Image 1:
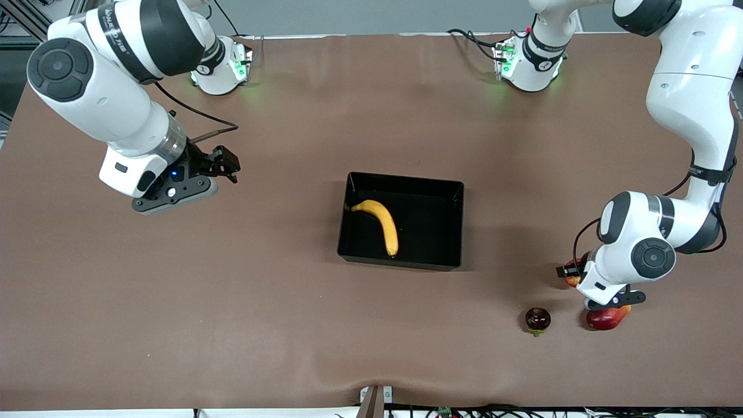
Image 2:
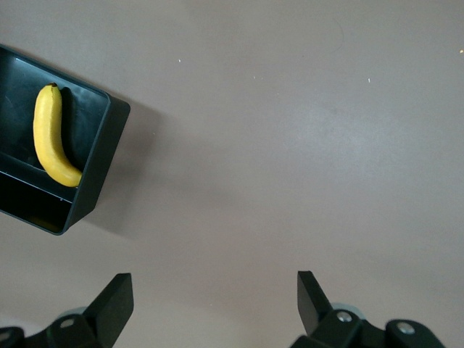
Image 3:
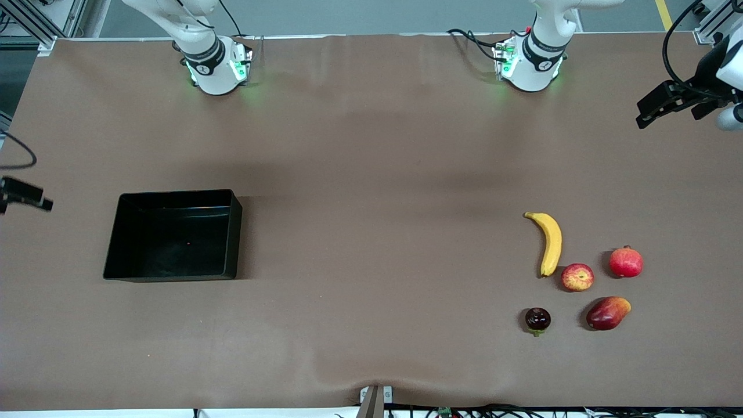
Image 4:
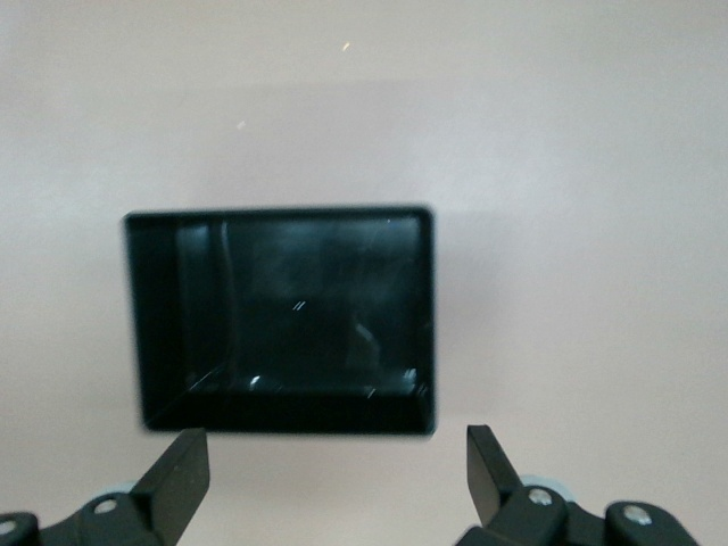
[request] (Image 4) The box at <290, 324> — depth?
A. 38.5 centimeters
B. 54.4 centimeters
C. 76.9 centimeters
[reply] B. 54.4 centimeters
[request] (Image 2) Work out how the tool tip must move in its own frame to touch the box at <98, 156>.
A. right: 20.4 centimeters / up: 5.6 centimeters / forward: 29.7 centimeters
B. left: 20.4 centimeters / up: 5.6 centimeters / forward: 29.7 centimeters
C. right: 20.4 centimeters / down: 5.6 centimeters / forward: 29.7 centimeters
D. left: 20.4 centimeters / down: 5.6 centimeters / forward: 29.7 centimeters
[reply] B. left: 20.4 centimeters / up: 5.6 centimeters / forward: 29.7 centimeters
